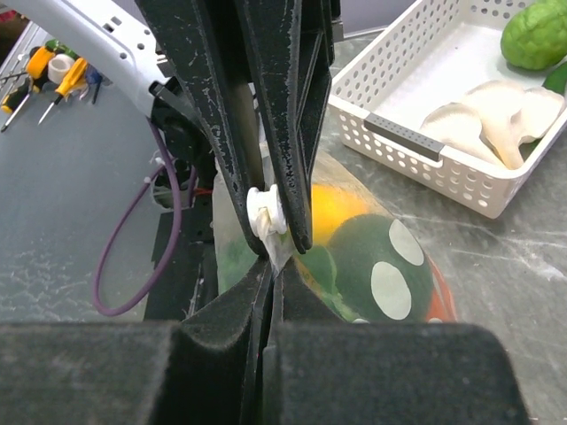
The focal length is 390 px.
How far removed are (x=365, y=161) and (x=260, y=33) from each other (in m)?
0.350

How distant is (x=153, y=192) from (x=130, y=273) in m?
0.110

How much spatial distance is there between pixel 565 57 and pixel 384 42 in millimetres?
214

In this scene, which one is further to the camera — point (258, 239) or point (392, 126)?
point (392, 126)

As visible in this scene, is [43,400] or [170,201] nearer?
[43,400]

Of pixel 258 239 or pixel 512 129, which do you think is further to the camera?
pixel 512 129

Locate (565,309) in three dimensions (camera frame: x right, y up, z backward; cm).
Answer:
(23.1, -7.9, -30.7)

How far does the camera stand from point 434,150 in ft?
1.058

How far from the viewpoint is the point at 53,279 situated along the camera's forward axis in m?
0.465

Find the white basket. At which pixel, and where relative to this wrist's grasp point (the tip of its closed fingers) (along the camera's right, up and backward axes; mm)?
(414, 142), offset (117, 79, -183)

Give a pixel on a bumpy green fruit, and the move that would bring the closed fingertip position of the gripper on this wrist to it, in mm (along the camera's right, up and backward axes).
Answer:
(539, 34), offset (278, 209, -252)

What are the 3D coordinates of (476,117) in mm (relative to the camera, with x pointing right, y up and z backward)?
(179, 89, -352)

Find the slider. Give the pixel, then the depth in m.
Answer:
[267, 211], 0.122 m

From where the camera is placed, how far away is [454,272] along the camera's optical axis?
1.140 feet

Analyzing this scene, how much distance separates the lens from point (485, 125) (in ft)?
1.152

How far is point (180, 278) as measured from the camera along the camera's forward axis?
415mm

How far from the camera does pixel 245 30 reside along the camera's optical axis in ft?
0.351

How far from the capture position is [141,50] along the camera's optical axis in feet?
1.158

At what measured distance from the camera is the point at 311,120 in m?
0.151

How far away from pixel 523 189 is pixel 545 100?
0.085 metres
